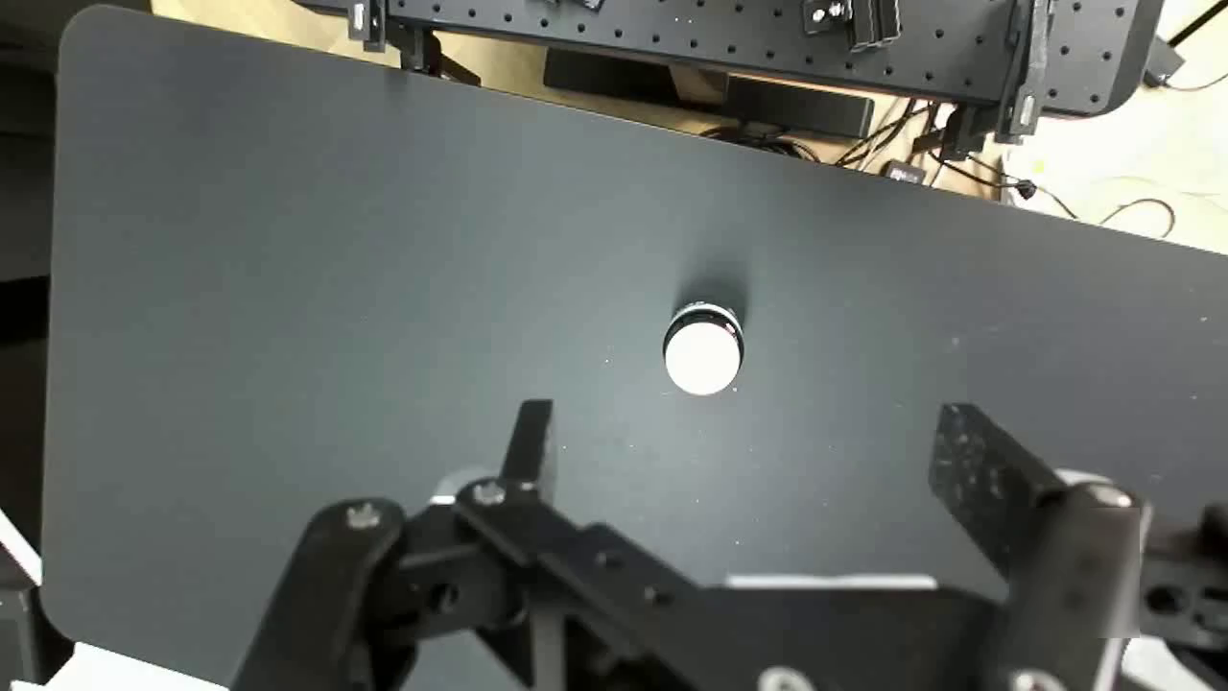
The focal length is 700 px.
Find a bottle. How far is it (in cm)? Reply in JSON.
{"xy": [703, 359], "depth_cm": 52.7}
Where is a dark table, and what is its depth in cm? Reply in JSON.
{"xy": [336, 241], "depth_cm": 66.4}
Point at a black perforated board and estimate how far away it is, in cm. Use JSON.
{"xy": [729, 30], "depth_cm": 56.4}
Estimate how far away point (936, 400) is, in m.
0.624
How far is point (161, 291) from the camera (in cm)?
70.0
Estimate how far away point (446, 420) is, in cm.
69.0
